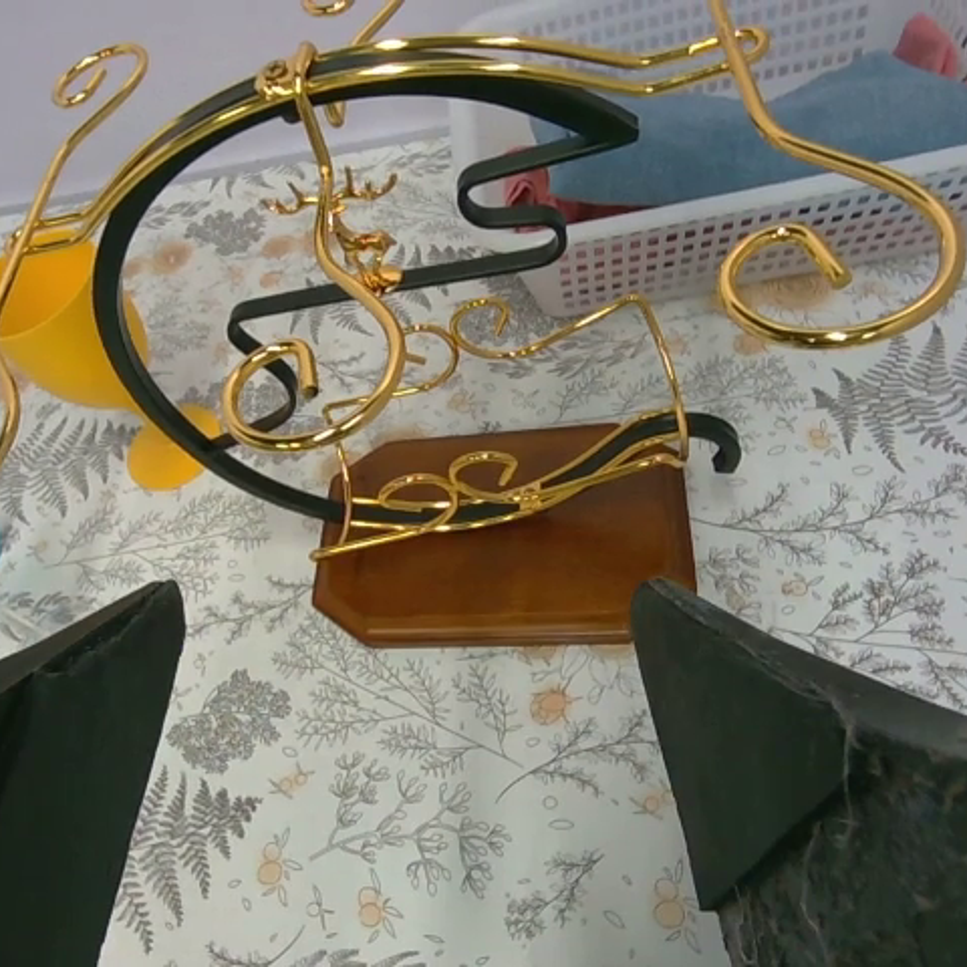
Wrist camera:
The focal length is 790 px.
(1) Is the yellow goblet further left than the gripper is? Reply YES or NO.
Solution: YES.
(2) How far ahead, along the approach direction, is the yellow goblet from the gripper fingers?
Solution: Around 25.3 centimeters.
